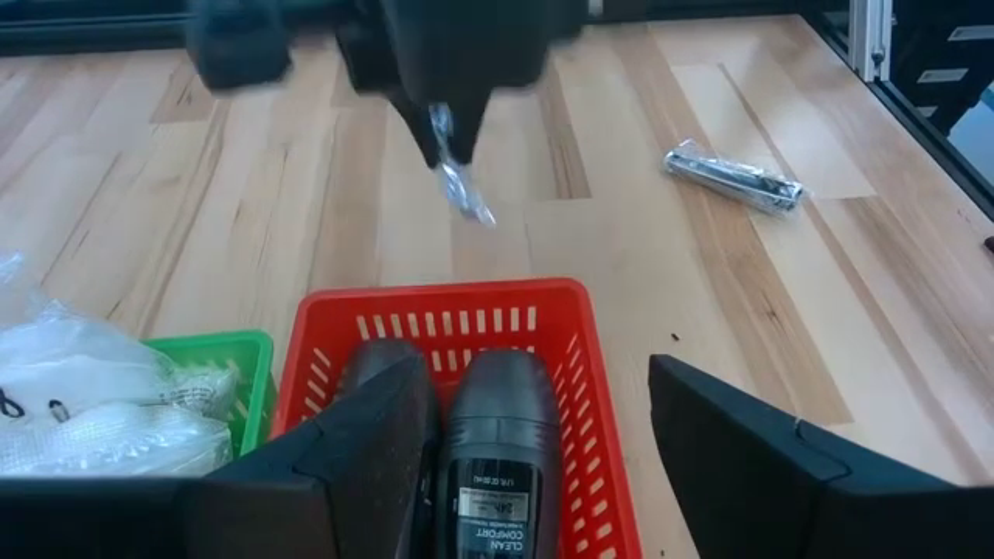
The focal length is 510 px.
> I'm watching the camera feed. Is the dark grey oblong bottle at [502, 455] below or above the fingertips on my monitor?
Below
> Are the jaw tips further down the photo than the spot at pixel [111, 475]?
No
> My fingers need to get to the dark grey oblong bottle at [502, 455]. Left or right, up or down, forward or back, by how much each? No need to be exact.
Left by 1 centimetre, down by 6 centimetres and forward by 5 centimetres
